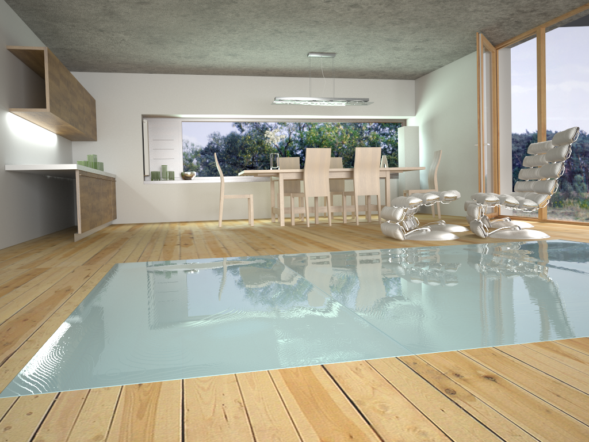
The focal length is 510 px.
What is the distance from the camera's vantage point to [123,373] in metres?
1.39

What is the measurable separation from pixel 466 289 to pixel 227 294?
1130 millimetres

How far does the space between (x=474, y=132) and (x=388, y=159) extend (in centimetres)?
240

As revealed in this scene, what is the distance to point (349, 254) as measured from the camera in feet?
12.4

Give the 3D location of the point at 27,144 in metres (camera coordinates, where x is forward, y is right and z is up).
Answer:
(5.74, -3.00, 0.69)

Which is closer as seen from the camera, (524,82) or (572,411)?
(572,411)

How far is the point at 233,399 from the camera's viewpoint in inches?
47.4

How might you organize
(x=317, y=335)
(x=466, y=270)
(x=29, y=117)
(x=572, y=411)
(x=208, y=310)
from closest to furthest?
(x=572, y=411) → (x=317, y=335) → (x=208, y=310) → (x=466, y=270) → (x=29, y=117)

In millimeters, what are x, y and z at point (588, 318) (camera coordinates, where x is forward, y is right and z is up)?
(1831, 1055, -405)

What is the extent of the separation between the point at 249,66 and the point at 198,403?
7388 mm

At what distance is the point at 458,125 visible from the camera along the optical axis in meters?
8.01

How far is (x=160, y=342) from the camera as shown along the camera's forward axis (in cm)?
167

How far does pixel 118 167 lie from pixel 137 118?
85cm

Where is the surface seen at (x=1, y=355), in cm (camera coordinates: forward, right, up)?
(158, -91, -46)

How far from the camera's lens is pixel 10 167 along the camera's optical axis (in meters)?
4.96

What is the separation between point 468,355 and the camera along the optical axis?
4.80ft

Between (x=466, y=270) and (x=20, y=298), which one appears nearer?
(x=20, y=298)

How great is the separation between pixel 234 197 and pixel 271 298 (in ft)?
15.7

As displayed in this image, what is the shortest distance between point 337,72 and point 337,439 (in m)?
8.15

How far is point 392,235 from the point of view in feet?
15.3

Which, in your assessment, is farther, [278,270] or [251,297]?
[278,270]

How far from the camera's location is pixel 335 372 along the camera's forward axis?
136 cm

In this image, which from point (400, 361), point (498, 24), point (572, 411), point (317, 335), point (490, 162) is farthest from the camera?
point (490, 162)
